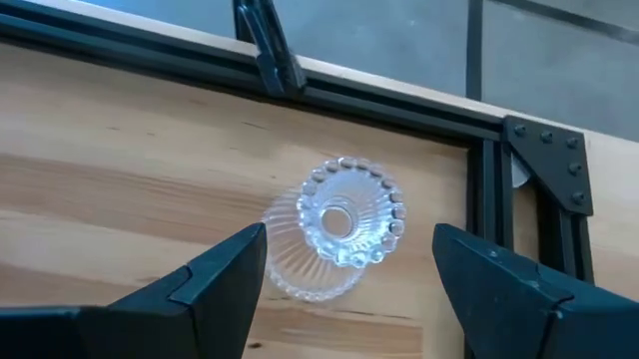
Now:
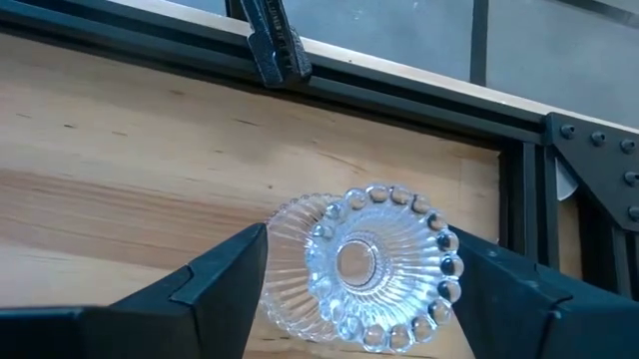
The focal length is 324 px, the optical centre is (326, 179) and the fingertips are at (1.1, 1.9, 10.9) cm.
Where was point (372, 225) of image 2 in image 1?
[349, 189]
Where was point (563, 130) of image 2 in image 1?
[516, 129]
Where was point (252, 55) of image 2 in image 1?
[258, 71]
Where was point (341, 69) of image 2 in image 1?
[334, 82]
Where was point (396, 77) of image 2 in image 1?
[380, 88]
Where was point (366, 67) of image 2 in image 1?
[355, 80]
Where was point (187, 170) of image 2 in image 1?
[206, 163]
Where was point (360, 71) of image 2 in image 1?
[350, 83]
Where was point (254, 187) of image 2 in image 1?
[260, 177]
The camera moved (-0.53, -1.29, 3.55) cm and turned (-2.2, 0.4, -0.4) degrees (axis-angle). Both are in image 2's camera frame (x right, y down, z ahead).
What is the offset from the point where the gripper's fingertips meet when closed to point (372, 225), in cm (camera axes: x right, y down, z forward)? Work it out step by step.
Same point in image 1: (349, 189)
Lens distortion: small
Without the rotation = (349, 189) rotated by (2.2, -0.4, 0.4) degrees = (347, 177)
Shift in y = 177 - 225 = -48 px
Pixels from centre = 177 - 179 = -2 px
Depth = (focal length * move down - pixels from centre * move ahead) / shift = (324 * (-1.29) - (-2) * 3.55) / (-48) = (-417.96 - (-7.1)) / (-48) = -410.86 / (-48) = 8.6 cm
Right of the camera = (x - centre x) * depth / focal length = (372 - 326) * 8.6 / 324 = 1.2 cm
Down from the camera = (y - centre y) * depth / focal length = (225 - 179) * 8.6 / 324 = 1.2 cm
From the fingertips = (right, down, depth) - fingertips = (1.2, 1.2, 8.6) - (1.1, 1.9, 10.9) = (0.1, -0.7, -2.3) cm
Between the fingers? maybe
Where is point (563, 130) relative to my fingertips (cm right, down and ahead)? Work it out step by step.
Same point in image 1: (516, 129)
Lens distortion: small
Without the rotation = (516, 129) rotated by (2.2, -0.4, 0.4) degrees = (515, 118)
Shift in x = 515 - 563 = -48 px
Pixels from centre = 515 - 326 = 189 px
Depth = (focal length * move right - pixels from centre * move ahead) / shift = (324 * (-0.53) - 189 * 3.55) / (-48) = (-171.72 - 670.95) / (-48) = -842.67 / (-48) = 17.6 cm
Right of the camera ~ 13.1 cm
Down from the camera ~ -2.7 cm
From the fingertips = (right, down, depth) - fingertips = (13.1, -2.7, 17.6) - (1.1, 1.9, 10.9) = (12.0, -4.6, 6.7) cm
Between the fingers? no
